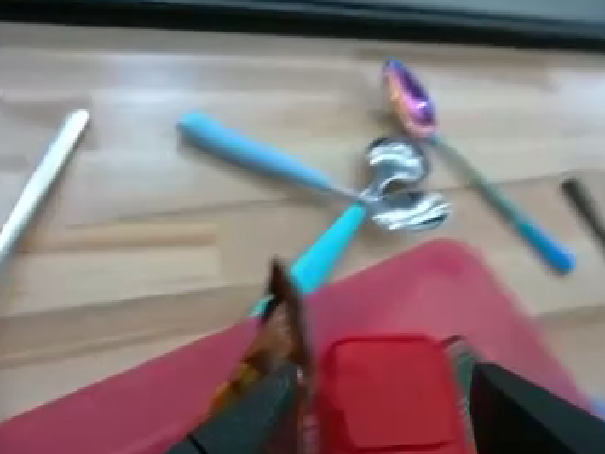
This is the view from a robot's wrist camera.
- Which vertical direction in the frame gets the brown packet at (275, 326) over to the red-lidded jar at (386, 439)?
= down
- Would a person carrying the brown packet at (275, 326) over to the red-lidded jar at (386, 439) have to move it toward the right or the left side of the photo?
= right
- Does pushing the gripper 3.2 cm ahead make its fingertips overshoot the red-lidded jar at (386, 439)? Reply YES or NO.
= NO
